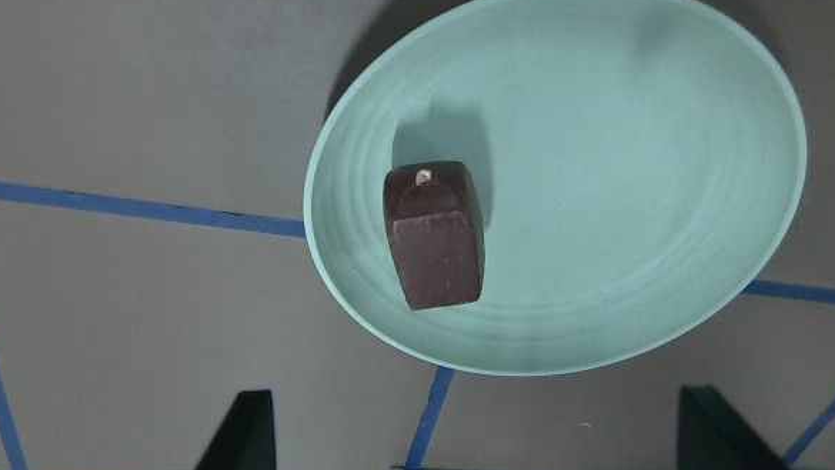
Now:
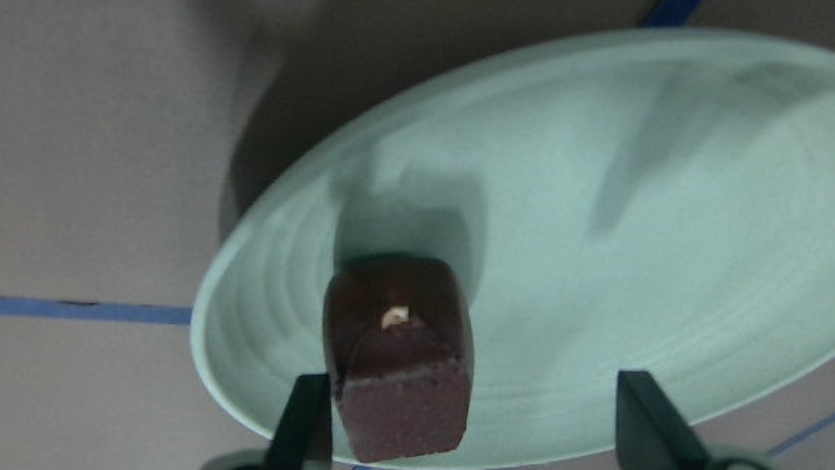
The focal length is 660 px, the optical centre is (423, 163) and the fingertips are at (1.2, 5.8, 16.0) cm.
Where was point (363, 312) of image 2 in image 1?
[406, 179]
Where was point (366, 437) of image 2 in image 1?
[411, 277]
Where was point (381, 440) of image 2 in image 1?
[421, 280]
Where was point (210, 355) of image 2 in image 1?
[315, 228]
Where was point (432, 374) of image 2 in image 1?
[448, 215]
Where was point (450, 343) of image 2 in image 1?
[459, 197]
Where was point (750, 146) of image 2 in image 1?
[659, 79]
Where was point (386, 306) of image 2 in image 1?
[417, 170]
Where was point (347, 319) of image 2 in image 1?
[397, 186]
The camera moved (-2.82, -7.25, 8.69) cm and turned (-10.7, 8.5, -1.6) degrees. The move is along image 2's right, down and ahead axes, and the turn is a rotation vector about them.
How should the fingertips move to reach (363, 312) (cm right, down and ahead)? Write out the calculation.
In image 1: (406, 179)
Lens distortion: small
Without the rotation = (406, 179) rotated by (10.7, -8.5, 1.6) degrees = (307, 52)
Shift in y = 52 − 312 = -260 px
Pixels from centre = 52 − 163 = -111 px
Depth = (focal length × move down − pixels from centre × move ahead) / shift = (660 × (-7.25) − (-111) × 8.69) / (-260) = (-4785 − (-964.59)) / (-260) = -3820.41 / (-260) = 14.7 cm
Right of the camera = (x − centre x) × depth / focal length = (363 − 423) × 14.7 / 660 = -1.3 cm
Down from the camera = (y − centre y) × depth / focal length = (312 − 163) × 14.7 / 660 = 3.3 cm
Offset = (right, down, depth) − fingertips = (-1.3, 3.3, 14.7) − (1.2, 5.8, 16.0) = (-2.5, -2.5, -1.3) cm
Between the fingers? no
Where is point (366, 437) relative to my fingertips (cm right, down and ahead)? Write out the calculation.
In image 1: (411, 277)
Lens distortion: small
Without the rotation = (411, 277) rotated by (10.7, -8.5, 1.6) degrees = (311, 151)
Shift in y = 151 − 437 = -286 px
Pixels from centre = 151 − 163 = -12 px
Depth = (focal length × move down − pixels from centre × move ahead) / shift = (660 × (-7.25) − (-12) × 8.69) / (-286) = (-4785 − (-104.28)) / (-286) = -4680.72 / (-286) = 16.4 cm
Right of the camera = (x − centre x) × depth / focal length = (366 − 423) × 16.4 / 660 = -1.4 cm
Down from the camera = (y − centre y) × depth / focal length = (437 − 163) × 16.4 / 660 = 6.8 cm
Offset = (right, down, depth) − fingertips = (-1.4, 6.8, 16.4) − (1.2, 5.8, 16.0) = (-2.6, 1.0, 0.4) cm
Between the fingers? maybe
